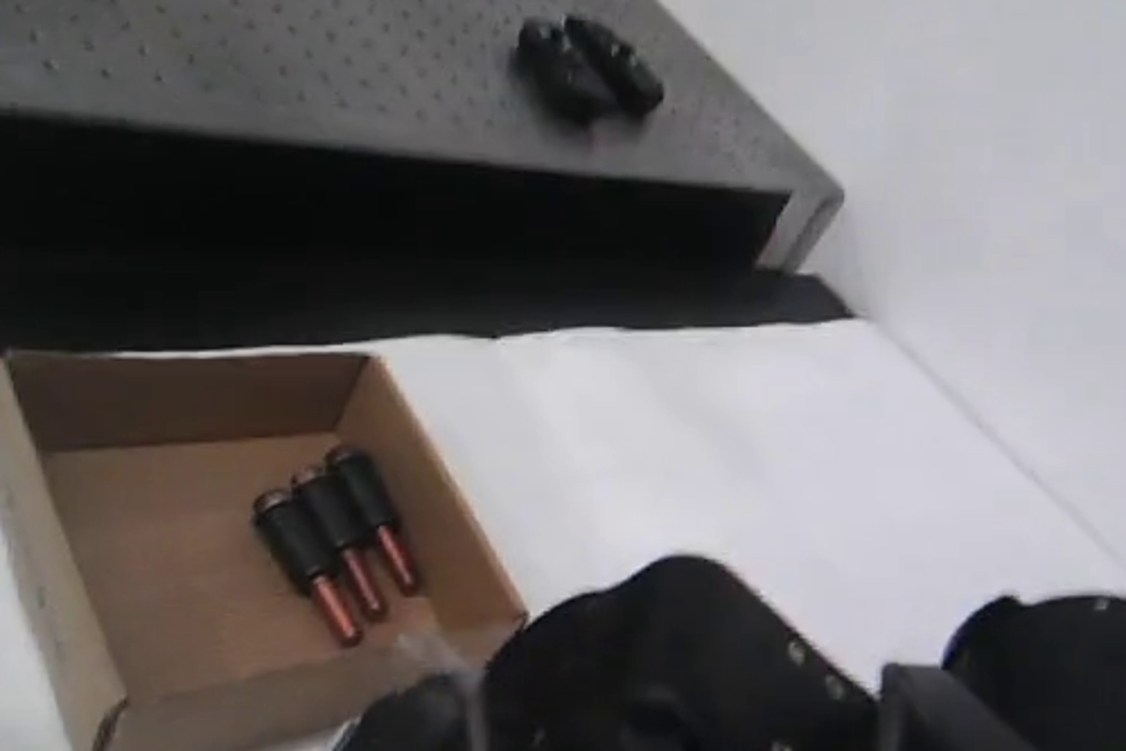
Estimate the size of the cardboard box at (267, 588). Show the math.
Physical size ≈ 15.4 cm
Endpoints: (199, 359), (310, 731)
Apparent size = sqrt((310 - 199)^2 + (731 - 359)^2) = 388 px
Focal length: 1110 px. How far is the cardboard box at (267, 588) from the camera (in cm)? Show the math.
Depth = focal length * physical size / apparent size = 1110 * 15.4 / 388 = 44.1 cm
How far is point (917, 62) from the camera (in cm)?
81.0
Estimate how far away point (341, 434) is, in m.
0.503
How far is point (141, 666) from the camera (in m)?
0.389
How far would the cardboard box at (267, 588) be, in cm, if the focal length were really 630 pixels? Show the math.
Depth = focal length * physical size / apparent size = 630 * 15.4 / 388 = 25.0 cm
